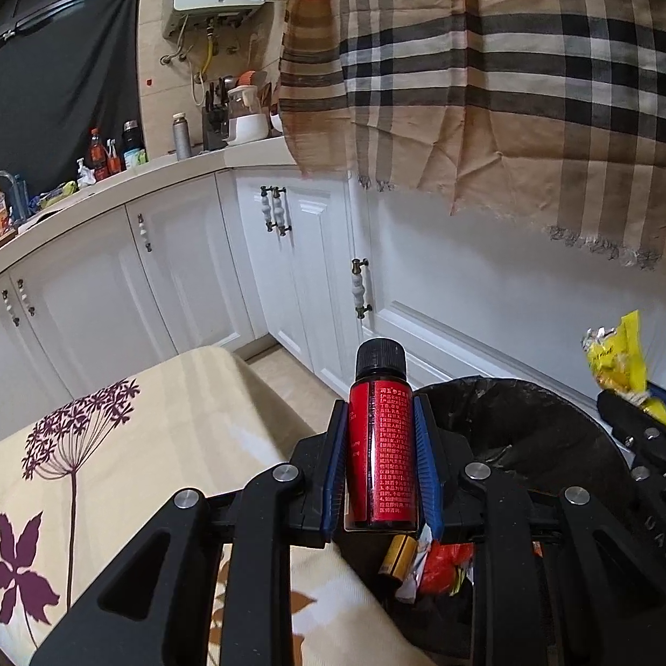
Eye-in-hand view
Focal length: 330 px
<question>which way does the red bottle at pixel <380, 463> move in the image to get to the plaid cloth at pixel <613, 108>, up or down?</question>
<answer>up</answer>
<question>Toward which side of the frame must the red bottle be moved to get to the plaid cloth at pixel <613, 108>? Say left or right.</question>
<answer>right</answer>
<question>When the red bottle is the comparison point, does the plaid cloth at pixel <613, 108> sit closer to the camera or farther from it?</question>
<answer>farther</answer>
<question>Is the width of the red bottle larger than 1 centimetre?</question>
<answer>yes</answer>
